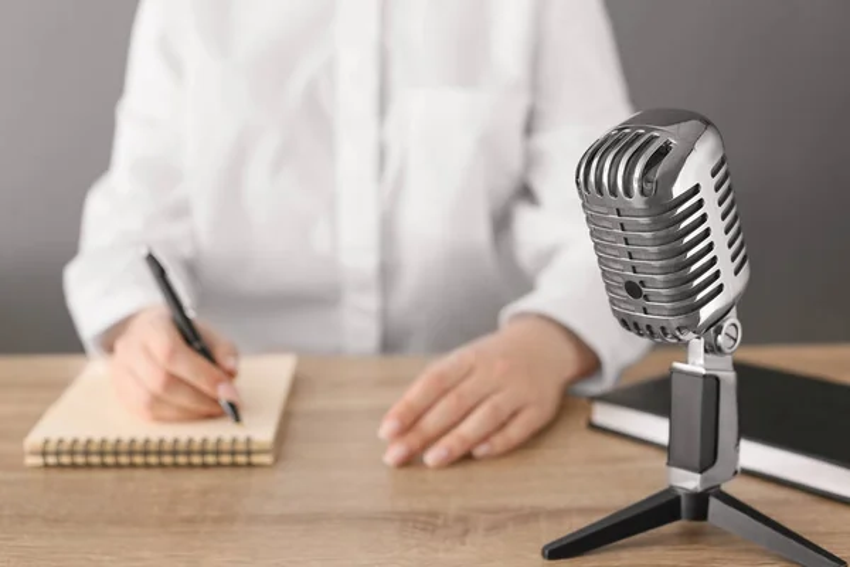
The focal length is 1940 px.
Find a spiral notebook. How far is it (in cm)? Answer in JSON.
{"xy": [160, 442], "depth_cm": 109.3}
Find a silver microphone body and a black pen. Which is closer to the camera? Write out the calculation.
Silver microphone body: at (665, 223), depth ~ 88.8 cm
Black pen: at (186, 323), depth ~ 117.6 cm
Depths: 88.8 < 117.6
Answer: silver microphone body
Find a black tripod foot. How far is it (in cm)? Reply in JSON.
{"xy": [619, 526], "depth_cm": 97.2}
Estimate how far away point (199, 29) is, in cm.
143.9
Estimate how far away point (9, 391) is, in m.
1.241
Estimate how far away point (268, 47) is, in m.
1.437
